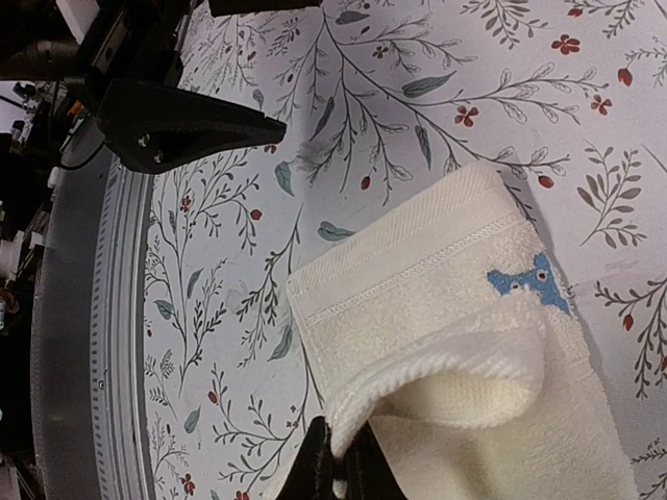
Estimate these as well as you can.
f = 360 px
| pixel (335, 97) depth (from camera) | 232 millimetres |
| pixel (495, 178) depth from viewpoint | 141 millimetres |
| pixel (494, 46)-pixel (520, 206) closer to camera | Pixel (520, 206) |
